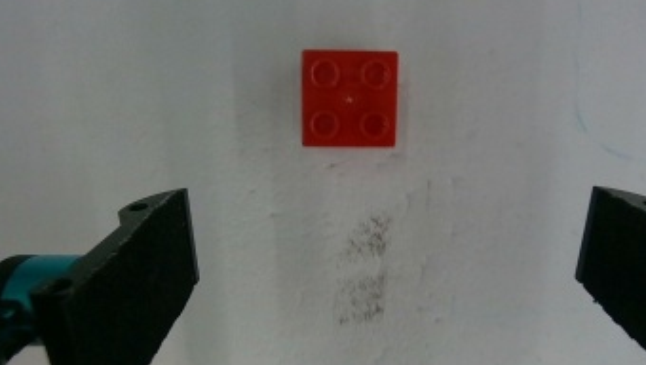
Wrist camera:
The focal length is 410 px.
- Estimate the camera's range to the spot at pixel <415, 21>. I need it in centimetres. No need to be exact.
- It's roughly 17 centimetres from the lens.
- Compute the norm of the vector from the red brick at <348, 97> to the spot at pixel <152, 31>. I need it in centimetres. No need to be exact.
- Somewhere around 9 centimetres.
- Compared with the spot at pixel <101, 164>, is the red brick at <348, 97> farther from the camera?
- no
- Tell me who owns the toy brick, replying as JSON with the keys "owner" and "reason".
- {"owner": null, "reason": "A photo can't show who owns the brick."}
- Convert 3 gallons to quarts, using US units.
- 3 US gallons is 12 US quarts.
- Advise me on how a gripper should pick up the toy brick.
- Center the fingers over the brick, align them with two opposite flat sides, and close gently before lifting.
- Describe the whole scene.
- A red, square toy brick with four studs sits on a pale surface with dark smudges and a faint blue line. Black gripper fingers reach in from the left and right edges, with a teal part visible beside the left one.
